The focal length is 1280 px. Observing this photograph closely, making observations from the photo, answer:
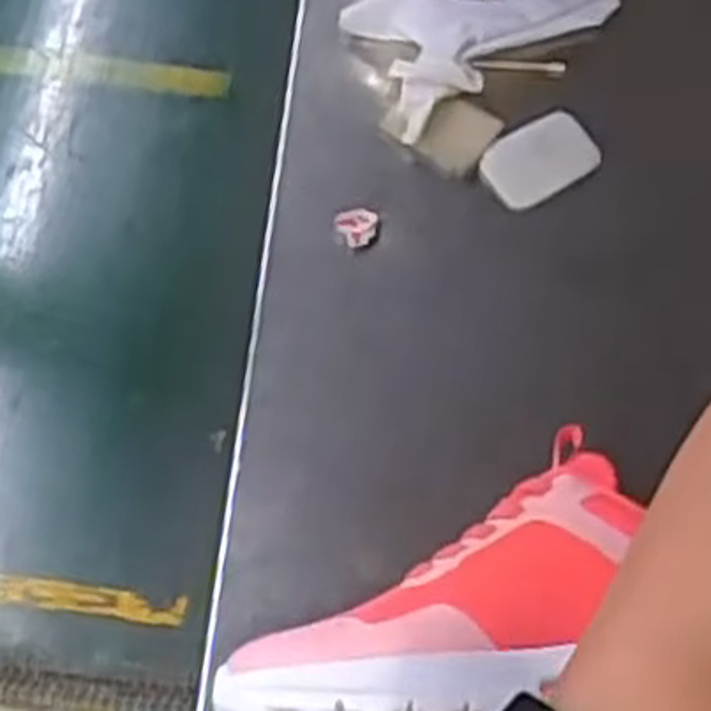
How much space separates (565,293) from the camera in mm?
652

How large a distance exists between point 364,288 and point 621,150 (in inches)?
5.90

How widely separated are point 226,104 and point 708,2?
0.30 m

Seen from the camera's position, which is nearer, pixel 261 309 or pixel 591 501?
pixel 591 501

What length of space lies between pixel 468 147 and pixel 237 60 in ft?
0.48

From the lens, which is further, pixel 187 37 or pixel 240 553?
pixel 187 37

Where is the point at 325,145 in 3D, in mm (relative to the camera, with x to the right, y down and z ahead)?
(-16, -110, 664)

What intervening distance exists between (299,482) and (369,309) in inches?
3.90

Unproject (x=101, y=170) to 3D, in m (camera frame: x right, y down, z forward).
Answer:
(-0.140, -0.102, 0.701)

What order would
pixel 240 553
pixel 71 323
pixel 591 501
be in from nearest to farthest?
pixel 591 501, pixel 240 553, pixel 71 323

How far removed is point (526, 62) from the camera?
69.2cm

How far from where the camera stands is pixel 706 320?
0.64m

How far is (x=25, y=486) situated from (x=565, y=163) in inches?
12.37

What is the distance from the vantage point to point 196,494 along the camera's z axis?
62.2 centimetres

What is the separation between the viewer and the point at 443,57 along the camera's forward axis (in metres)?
0.68

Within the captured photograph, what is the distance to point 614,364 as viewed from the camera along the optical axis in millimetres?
639

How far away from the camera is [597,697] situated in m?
0.33

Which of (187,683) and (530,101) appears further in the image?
(530,101)

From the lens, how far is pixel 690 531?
343 mm

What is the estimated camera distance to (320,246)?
642 mm

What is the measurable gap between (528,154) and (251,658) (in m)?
0.31

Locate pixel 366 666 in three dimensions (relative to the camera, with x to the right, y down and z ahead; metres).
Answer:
(0.004, 0.111, 0.471)

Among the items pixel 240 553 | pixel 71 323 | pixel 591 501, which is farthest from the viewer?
pixel 71 323
